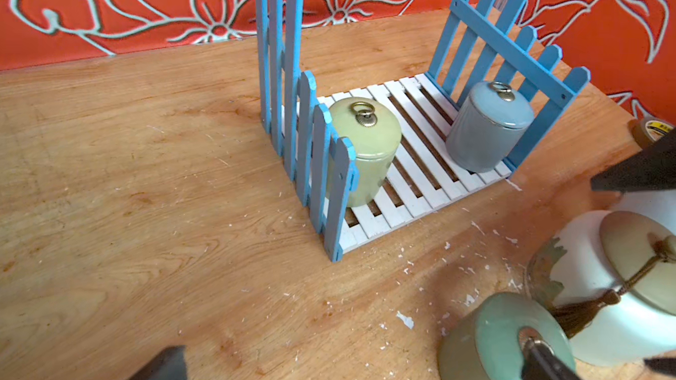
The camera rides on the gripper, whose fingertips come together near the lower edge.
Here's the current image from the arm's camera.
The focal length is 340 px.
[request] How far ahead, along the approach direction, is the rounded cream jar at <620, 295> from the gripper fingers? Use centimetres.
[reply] 15.0 cm.
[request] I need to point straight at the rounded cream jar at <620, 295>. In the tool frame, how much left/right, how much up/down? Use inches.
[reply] Right 9.1 in, down 5.2 in.
